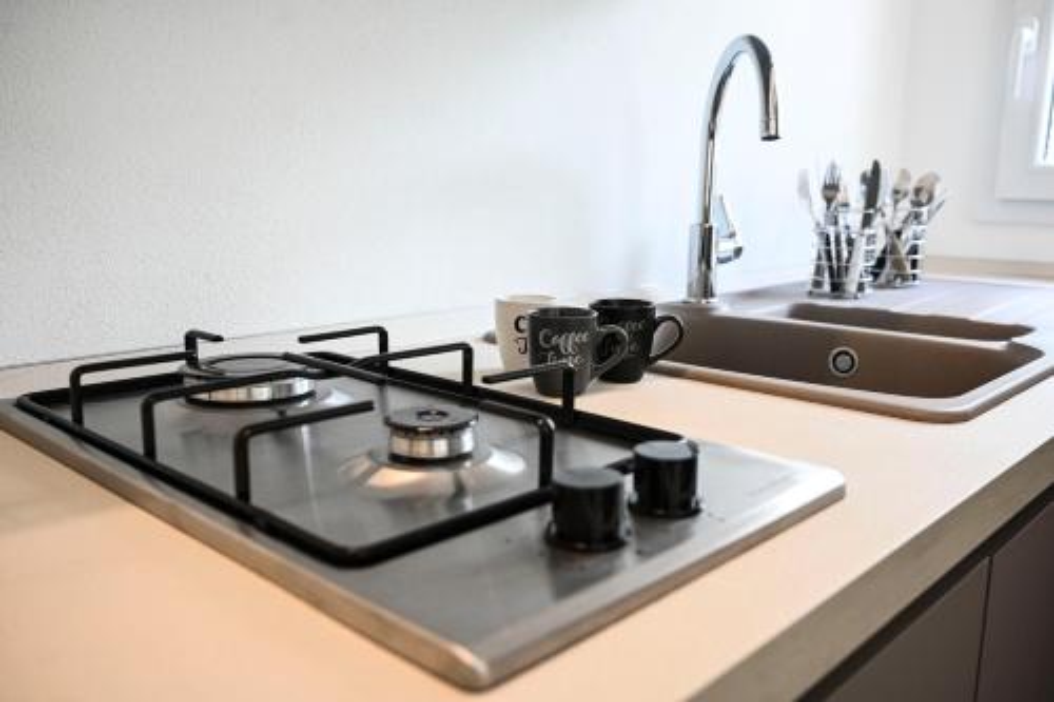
Compared with the point at 422,167, the chrome faucet at 717,220 is farther from the lens by 0.26 m.
The fork at 831,222 lies at roughly 2.10 m from the camera.
The metal utensil holder at 846,256 lies at roughly 2.08 m from the camera.
Comparing the point at 49,49 and the point at 447,15, the more distant object is the point at 447,15.
Seen from the camera, the white coffee mug at 515,325 lies at a depth of 1.48 m.
